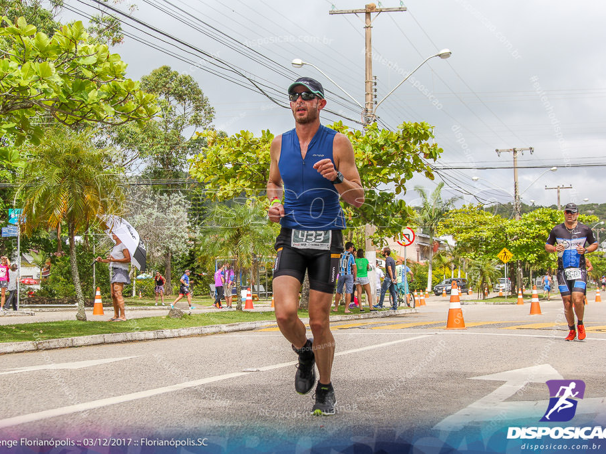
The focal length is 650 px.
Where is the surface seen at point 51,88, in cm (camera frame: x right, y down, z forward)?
(-300, -166, 769)

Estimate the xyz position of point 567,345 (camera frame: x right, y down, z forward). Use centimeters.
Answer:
(353, 158, 869)

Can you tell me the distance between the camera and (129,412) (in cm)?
419

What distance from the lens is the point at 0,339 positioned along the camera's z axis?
944cm

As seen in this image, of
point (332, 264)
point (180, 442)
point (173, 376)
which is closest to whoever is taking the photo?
point (180, 442)

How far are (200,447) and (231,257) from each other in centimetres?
1807

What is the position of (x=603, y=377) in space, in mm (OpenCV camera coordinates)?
(2694, 1347, 5832)

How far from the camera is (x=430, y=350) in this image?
315 inches

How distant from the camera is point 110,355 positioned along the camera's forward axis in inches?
319

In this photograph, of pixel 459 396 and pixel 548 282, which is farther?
pixel 548 282

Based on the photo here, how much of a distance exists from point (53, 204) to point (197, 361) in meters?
8.95

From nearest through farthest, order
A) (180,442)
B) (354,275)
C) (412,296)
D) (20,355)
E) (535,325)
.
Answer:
(180,442)
(20,355)
(535,325)
(354,275)
(412,296)

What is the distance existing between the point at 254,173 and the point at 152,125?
2058cm

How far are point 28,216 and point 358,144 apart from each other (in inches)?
322

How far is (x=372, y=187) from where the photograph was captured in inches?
679

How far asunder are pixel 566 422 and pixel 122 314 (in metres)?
10.7

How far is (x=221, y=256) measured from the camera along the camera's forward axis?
2119cm

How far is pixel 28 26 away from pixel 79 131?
28.1ft

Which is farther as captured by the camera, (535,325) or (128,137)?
(128,137)

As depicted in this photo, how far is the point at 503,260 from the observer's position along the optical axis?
38.6 meters

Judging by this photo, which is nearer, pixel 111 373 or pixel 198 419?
pixel 198 419

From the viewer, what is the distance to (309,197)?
14.3 ft

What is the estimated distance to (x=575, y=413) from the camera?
13.8ft
